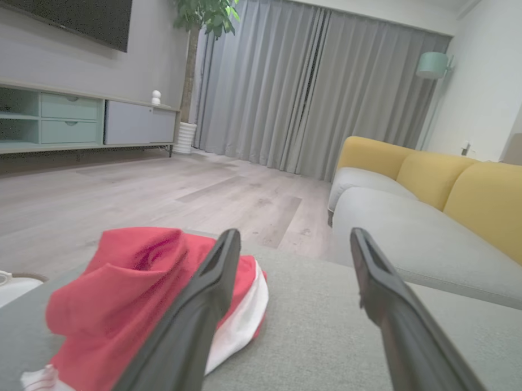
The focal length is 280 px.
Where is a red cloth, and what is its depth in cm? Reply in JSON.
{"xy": [105, 309], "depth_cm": 17.8}
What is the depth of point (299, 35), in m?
3.388
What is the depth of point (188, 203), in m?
1.702
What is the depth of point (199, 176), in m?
2.440
